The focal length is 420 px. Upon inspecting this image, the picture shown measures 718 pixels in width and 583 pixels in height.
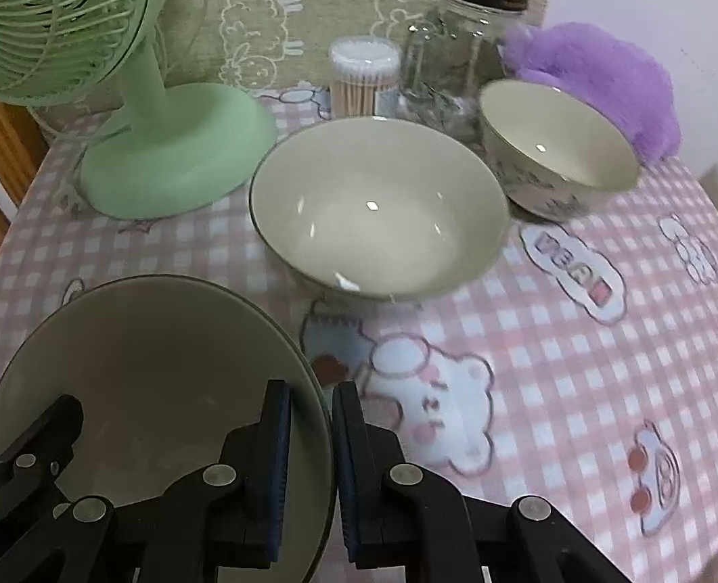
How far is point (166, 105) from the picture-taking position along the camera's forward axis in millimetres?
279

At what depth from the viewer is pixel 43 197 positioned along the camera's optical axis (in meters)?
0.281

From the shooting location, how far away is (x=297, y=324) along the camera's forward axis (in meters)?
0.234

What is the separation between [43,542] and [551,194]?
0.278 metres

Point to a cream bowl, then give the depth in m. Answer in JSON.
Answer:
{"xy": [379, 212], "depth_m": 0.248}

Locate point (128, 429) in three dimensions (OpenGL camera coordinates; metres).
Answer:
(-0.092, -0.057, -0.144)

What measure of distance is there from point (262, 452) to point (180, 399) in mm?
80

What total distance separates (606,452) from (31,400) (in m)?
0.284

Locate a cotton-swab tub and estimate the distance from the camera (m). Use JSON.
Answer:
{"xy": [363, 76], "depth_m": 0.281}

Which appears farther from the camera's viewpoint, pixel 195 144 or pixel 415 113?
pixel 415 113

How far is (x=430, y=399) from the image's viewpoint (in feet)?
0.702

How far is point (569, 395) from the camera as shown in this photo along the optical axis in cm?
21.8

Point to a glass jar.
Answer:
(467, 42)

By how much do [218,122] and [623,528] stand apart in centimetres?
40.2

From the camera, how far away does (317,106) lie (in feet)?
1.178

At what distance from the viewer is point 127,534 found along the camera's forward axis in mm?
61

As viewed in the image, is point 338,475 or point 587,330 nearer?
point 338,475

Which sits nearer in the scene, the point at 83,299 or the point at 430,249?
the point at 83,299

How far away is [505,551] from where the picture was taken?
0.067 m

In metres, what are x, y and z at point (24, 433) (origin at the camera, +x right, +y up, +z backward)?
(-0.112, -0.050, -0.102)

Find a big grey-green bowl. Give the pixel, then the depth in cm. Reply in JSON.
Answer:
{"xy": [149, 360], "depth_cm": 14.3}

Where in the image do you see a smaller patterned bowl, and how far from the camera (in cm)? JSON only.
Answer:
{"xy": [559, 151], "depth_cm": 29.4}

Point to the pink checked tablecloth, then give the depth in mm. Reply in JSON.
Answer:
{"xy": [549, 387], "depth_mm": 221}
